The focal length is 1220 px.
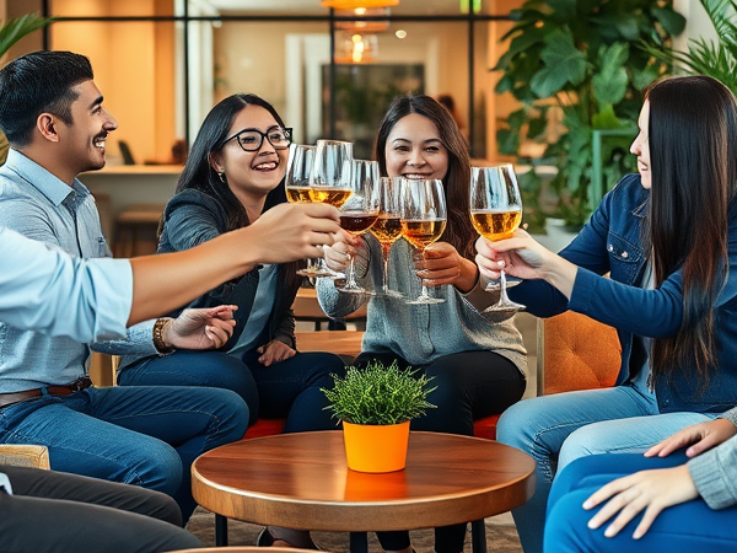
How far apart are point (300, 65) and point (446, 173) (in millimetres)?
9695

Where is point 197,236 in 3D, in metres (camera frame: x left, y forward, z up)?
(0.44, 3.15, 0.10)

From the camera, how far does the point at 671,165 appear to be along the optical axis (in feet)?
8.12

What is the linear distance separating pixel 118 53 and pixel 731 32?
858cm

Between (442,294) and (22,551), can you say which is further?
(442,294)

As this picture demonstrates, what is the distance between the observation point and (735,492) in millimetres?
1786

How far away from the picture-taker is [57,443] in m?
2.53

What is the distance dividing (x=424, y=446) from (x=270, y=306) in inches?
40.5

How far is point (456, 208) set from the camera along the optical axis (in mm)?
3257

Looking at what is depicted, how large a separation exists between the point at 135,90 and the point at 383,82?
2584 mm

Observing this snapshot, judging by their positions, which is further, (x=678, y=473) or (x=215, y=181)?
(x=215, y=181)

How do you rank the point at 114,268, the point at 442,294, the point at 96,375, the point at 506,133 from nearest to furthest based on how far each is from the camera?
1. the point at 114,268
2. the point at 442,294
3. the point at 96,375
4. the point at 506,133

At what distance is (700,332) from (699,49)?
333cm

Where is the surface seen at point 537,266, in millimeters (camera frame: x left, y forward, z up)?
(-311, 2253, 19)

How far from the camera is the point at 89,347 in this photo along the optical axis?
301 centimetres

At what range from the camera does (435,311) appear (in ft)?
10.6

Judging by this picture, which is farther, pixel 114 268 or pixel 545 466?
pixel 545 466

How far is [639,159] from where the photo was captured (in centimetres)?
259

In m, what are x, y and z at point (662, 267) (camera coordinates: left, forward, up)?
(-0.61, 2.54, 0.02)

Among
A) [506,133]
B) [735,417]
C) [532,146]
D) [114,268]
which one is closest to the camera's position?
[114,268]

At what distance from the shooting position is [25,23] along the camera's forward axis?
16.5 feet

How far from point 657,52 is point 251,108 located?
2.71 m

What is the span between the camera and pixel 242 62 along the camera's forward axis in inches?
495
